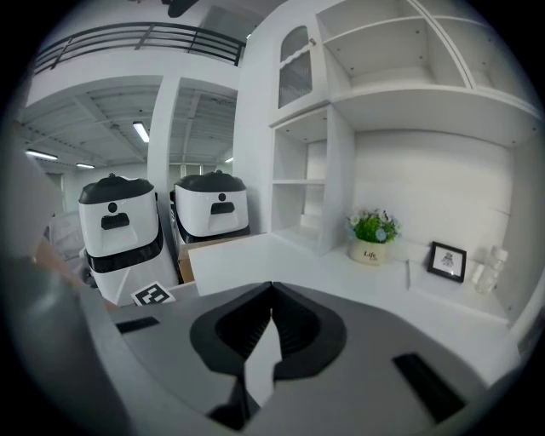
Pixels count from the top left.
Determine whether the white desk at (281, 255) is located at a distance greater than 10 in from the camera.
Yes

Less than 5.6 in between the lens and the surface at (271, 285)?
Yes

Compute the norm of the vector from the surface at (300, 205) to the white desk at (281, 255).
Around 14.2 in

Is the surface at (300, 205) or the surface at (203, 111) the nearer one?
The surface at (300, 205)

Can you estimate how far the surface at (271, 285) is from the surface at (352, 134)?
Around 23.9 in

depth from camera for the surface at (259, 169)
Around 41.7 in

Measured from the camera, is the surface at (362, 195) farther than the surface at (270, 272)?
Yes

